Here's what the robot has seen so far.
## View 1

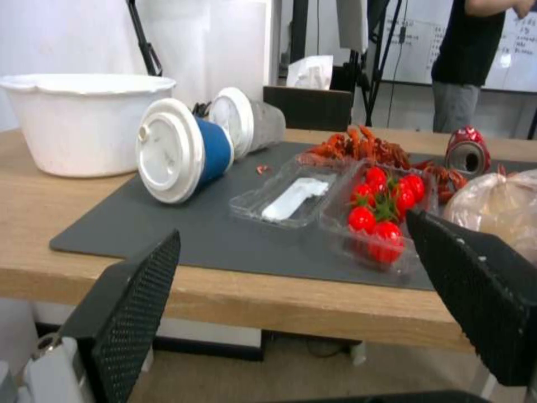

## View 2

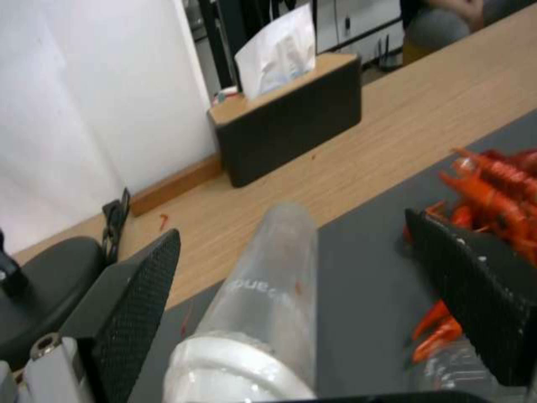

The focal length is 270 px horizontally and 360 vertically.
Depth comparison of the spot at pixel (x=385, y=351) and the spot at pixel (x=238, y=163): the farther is the spot at pixel (x=238, y=163).
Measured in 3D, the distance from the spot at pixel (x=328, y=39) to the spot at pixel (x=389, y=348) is 95 in.
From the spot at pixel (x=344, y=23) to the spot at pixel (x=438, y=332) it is 98 in.
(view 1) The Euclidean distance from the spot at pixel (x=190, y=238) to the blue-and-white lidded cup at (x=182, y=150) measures 3 in.
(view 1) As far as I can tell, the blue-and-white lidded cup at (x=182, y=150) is 12 in from the camera.
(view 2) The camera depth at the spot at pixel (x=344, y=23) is 91 in.
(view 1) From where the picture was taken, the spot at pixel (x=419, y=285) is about 9 in away.
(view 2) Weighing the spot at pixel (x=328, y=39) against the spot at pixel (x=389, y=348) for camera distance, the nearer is the spot at pixel (x=389, y=348).
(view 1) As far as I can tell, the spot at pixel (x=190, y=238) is 11 in from the camera.
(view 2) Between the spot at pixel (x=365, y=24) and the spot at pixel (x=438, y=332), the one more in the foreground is the spot at pixel (x=438, y=332).
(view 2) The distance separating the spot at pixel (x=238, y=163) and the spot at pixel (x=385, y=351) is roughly 12 in.
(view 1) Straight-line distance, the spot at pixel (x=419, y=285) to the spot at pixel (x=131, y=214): 11 in.
